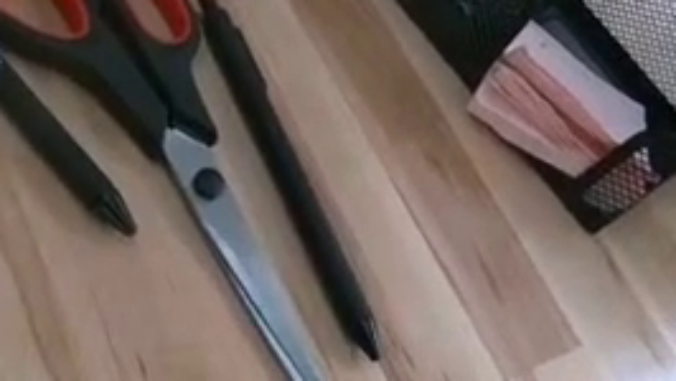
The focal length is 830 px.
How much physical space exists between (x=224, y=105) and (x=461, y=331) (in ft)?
0.363

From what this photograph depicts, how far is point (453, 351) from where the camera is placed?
27.2 centimetres

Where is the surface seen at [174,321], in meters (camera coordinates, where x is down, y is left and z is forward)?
(0.037, 0.046, 0.229)

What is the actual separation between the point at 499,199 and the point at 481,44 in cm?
6.7

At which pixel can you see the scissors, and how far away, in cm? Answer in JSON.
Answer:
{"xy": [148, 49], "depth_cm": 27.0}

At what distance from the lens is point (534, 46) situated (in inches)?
13.29

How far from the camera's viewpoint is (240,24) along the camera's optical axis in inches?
12.24

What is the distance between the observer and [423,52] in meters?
0.354

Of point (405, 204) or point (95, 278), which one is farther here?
point (405, 204)

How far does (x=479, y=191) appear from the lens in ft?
1.058

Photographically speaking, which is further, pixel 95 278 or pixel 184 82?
pixel 184 82

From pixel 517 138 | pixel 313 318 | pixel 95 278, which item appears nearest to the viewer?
pixel 95 278

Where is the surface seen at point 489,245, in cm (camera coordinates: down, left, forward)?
(2.1, -5.5, 30.8)

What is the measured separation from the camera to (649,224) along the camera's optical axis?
1.192 feet

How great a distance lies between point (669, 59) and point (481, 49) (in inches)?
4.03

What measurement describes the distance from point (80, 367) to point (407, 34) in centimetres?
20.8

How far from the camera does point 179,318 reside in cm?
22.9

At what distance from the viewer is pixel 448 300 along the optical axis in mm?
283
